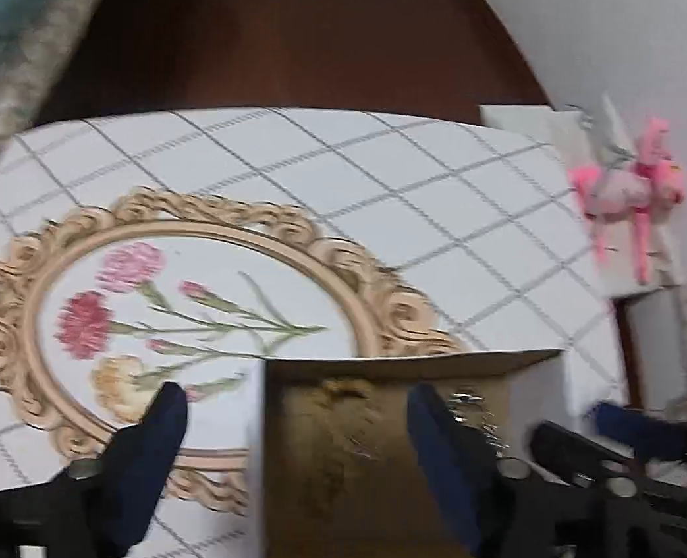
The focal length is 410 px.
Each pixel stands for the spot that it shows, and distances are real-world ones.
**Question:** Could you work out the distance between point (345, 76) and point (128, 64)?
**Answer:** ~605 millimetres.

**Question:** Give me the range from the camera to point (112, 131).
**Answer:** ~292 millimetres.

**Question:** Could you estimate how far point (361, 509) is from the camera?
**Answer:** ~223 millimetres.

